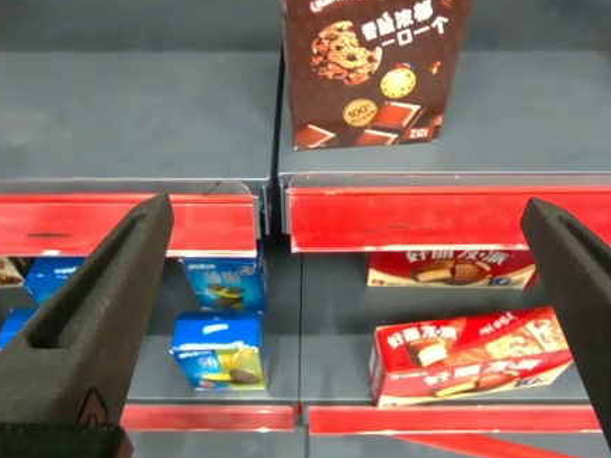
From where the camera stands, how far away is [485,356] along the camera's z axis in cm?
53.2

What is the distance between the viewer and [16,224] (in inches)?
11.14

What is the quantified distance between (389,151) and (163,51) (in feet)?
0.669

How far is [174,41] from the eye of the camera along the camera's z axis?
1.236 feet

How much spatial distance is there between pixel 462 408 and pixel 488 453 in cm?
38.0

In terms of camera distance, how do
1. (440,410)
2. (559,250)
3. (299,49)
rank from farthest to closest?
(440,410), (299,49), (559,250)

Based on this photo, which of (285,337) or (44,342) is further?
(285,337)

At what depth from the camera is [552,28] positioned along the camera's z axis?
381 millimetres

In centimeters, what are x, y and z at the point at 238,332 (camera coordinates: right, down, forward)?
(-7.8, 11.9, 53.5)

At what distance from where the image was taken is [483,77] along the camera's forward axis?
0.341 m

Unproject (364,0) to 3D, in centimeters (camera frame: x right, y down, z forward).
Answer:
(2.9, -11.0, 21.9)

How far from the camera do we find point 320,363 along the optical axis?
2.103ft

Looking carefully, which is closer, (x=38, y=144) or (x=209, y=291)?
(x=38, y=144)

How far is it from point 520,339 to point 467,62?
35.0cm

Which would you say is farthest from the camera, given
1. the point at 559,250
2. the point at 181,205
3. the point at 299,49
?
the point at 181,205

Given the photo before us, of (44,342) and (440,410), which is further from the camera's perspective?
(440,410)

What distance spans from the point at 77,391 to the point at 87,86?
0.320 m

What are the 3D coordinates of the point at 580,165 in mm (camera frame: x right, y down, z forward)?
(176, -41, 286)

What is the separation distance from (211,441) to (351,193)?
598 mm

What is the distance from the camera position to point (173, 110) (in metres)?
0.321

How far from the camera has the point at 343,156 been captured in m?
0.294

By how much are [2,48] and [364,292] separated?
53.1 centimetres

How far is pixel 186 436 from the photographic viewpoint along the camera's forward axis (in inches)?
28.51
